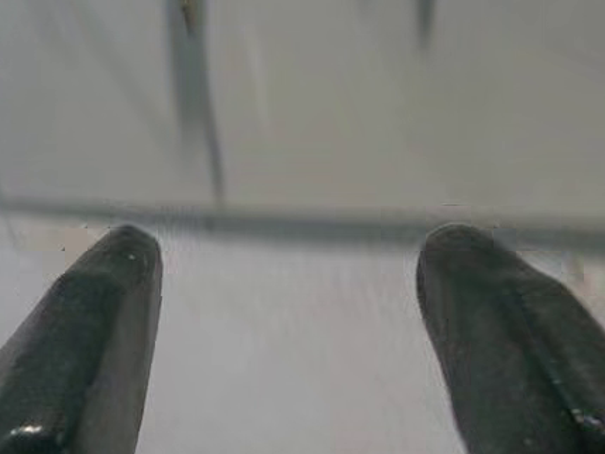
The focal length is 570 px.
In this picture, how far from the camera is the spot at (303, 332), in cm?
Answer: 20 cm
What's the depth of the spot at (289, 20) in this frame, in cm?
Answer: 16 cm
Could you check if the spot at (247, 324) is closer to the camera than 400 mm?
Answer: yes
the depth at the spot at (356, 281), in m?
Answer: 0.18 m
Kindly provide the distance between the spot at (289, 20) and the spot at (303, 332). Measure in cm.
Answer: 10 cm
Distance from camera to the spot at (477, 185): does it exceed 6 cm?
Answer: yes
